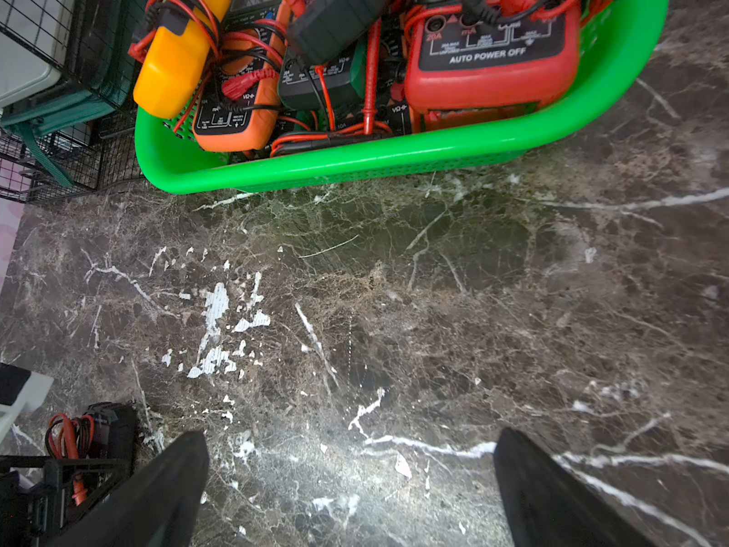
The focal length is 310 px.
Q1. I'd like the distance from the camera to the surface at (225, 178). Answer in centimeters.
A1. That's 22.8 cm.

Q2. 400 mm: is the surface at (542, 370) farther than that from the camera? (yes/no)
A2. no

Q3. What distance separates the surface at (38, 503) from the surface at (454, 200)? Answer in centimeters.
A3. About 41.1 cm.

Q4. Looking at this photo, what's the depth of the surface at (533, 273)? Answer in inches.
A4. Depth: 9.5 in.

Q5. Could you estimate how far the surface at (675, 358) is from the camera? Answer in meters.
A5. Looks like 0.210 m.

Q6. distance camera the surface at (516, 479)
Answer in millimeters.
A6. It's roughly 87 mm from the lens.

